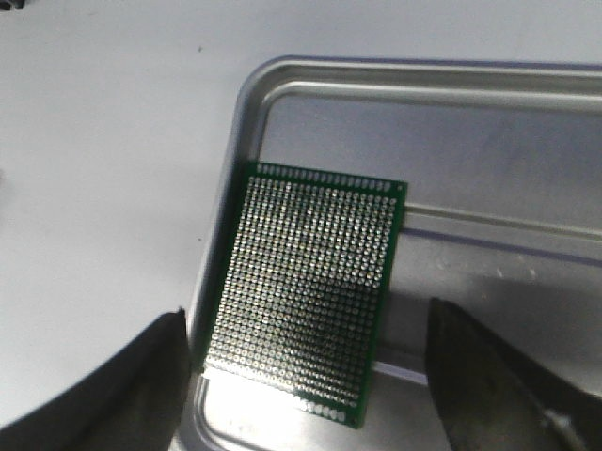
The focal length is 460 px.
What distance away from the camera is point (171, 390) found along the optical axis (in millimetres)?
102

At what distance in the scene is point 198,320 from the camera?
6.57 inches

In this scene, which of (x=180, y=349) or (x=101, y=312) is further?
(x=101, y=312)

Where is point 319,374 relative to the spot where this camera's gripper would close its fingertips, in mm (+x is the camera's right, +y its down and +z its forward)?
(4, 21, 38)

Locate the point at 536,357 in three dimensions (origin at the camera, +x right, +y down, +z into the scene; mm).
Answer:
(69, 41, 135)

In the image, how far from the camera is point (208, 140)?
189mm

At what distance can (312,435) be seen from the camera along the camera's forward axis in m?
0.15

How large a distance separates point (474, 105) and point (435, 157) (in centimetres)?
2.1

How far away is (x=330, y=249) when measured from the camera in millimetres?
161

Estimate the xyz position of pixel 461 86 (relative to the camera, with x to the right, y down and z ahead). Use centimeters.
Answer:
(5.4, -4.2, 15.4)

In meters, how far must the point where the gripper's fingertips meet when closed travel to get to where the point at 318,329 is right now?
0.04

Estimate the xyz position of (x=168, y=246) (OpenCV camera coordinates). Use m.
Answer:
(-0.052, 0.013, 0.187)

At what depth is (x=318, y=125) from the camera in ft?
0.56

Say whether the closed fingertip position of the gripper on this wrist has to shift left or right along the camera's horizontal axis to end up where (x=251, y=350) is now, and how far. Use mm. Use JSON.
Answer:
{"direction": "left", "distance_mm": 19}

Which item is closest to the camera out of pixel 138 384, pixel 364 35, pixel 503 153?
pixel 138 384

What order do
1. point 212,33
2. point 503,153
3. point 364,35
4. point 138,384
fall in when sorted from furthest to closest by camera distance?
point 212,33, point 364,35, point 503,153, point 138,384

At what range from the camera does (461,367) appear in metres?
0.09

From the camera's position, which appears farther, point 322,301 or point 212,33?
point 212,33

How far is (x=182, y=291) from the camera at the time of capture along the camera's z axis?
7.13 inches

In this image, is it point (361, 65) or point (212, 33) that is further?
point (212, 33)

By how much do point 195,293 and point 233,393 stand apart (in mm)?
37

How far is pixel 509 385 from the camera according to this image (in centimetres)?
7.6

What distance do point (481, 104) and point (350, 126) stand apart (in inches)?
1.72

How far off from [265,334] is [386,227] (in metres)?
0.06

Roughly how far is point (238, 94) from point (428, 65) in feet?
0.25

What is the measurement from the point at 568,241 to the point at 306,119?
9.5cm

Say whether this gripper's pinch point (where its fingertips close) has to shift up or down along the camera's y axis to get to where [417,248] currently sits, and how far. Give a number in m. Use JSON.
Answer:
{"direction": "up", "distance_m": 0.021}
